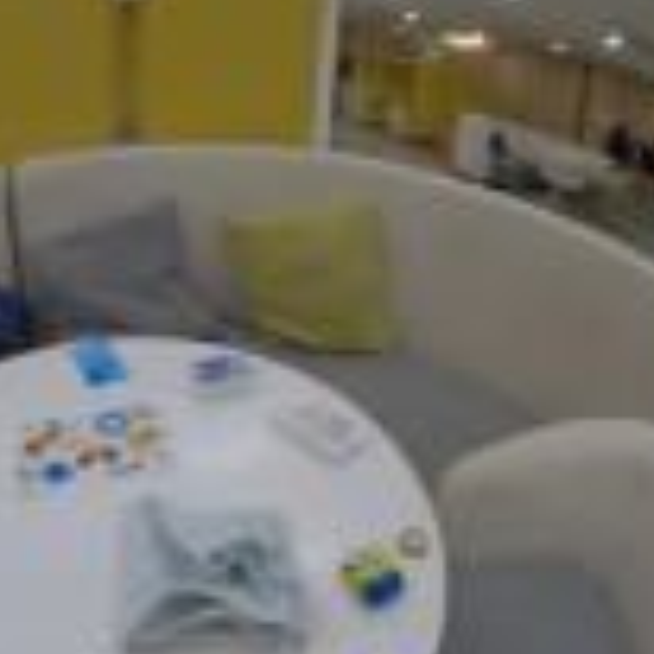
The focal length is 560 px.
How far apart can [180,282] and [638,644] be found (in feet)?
4.329

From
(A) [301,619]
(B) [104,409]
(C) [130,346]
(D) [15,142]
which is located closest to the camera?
(A) [301,619]

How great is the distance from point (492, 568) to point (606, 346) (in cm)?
66.5

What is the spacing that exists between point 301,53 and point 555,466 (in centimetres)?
138.1

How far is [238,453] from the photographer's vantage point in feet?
2.308

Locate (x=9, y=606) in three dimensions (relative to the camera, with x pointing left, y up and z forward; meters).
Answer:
(0.319, -0.272, 0.443)

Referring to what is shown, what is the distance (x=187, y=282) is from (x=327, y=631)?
3.827 feet

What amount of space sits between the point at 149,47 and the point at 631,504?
1565 mm

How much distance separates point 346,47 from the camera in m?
9.102

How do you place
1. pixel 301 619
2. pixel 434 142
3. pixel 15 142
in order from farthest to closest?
pixel 434 142
pixel 15 142
pixel 301 619

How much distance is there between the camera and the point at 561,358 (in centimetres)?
131.0

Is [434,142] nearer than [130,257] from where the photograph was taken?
No

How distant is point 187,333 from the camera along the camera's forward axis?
1.321 m

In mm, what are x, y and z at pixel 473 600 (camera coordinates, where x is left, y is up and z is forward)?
(-245, -408, 778)

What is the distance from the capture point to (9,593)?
0.456m

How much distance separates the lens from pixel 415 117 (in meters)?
8.371

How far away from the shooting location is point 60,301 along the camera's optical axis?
1284mm

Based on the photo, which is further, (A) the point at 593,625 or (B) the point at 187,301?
(B) the point at 187,301

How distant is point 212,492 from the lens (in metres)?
0.637

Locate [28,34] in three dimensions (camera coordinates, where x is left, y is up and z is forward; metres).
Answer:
(0.724, 0.856, 1.187)

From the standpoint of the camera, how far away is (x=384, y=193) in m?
1.480

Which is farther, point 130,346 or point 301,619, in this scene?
point 130,346

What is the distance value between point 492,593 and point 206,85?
146.7 centimetres
